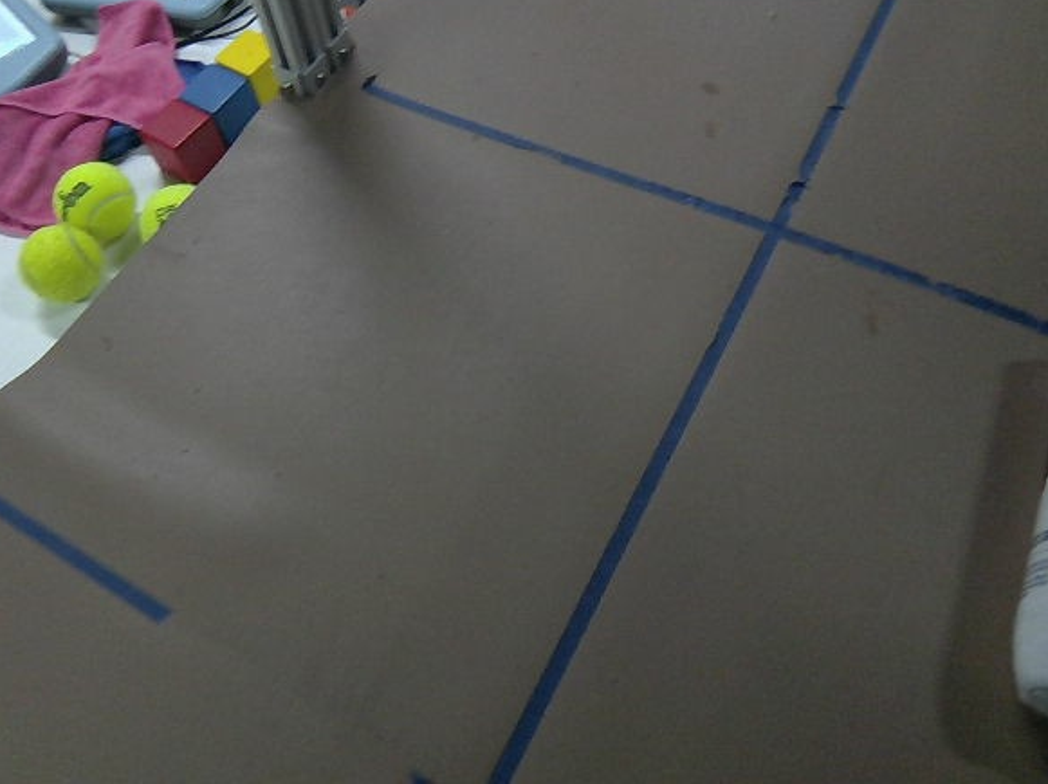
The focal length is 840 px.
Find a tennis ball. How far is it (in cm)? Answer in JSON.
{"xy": [60, 260], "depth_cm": 69.3}
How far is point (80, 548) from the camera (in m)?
0.499
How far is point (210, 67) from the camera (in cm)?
78.2
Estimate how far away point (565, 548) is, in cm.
47.2
